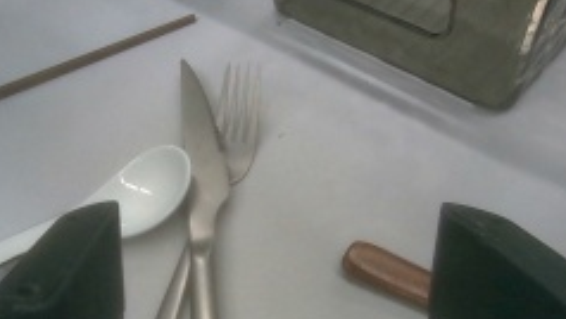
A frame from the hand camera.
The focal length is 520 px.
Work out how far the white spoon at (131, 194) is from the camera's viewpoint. The range from the camera to the white spoon at (131, 194) is 24.3cm.
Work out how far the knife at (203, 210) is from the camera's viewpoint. The range from the camera to the knife at (203, 210) is 23.9cm.
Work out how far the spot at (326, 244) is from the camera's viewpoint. The range from the camera to the spot at (326, 244) is 23.0cm.
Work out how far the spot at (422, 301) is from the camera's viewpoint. The range from the camera to the spot at (422, 301) is 20.6cm.
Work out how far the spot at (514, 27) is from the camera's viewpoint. The range from the camera to the spot at (514, 27) is 22.3cm.
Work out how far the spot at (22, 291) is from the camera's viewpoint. The range from the camera to the spot at (22, 291) is 6.6cm.
